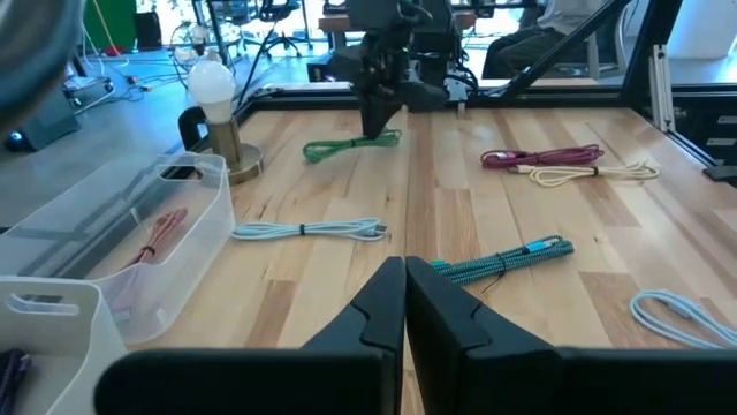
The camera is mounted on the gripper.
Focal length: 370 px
**Question:** If the white bulb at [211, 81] were pushed a little toward the right edge of the frame, would it get farther from the centre?
**Answer:** no

**Question:** Suppose someone pokes the white bulb so it slides right in the picture; does it go away from the centre or toward the centre of the frame?
**Answer:** toward the centre

